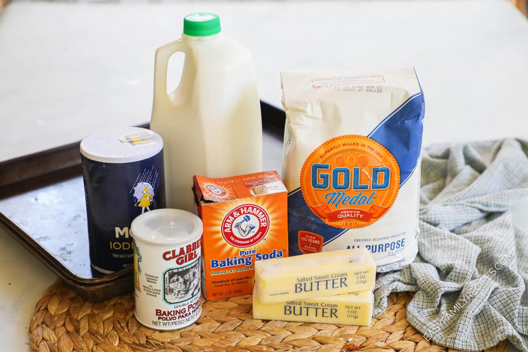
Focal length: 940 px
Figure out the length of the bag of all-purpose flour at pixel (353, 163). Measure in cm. 20.4 centimeters
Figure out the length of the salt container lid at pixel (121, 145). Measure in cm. 8.2 centimeters
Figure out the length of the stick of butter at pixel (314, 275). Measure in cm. 11.8 centimeters
